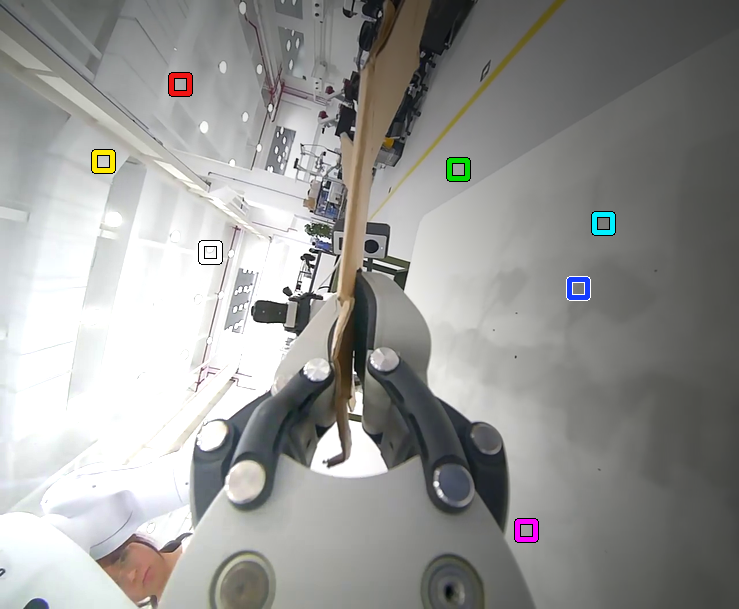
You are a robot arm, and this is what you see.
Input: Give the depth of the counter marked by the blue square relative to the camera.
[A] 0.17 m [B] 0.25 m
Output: [B] 0.25 m
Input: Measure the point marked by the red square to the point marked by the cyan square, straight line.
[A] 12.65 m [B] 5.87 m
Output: [B] 5.87 m
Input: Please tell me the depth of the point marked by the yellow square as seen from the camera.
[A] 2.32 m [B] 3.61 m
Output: [B] 3.61 m
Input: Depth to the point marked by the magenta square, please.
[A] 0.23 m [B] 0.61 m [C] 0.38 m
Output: [A] 0.23 m
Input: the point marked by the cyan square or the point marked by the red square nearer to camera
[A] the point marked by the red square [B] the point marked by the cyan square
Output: [B] the point marked by the cyan square
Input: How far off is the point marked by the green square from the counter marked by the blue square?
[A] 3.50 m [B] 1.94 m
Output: [B] 1.94 m
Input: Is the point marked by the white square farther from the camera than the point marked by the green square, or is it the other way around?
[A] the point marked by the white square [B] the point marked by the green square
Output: [A] the point marked by the white square
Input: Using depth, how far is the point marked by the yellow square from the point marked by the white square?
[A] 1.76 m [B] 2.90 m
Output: [B] 2.90 m
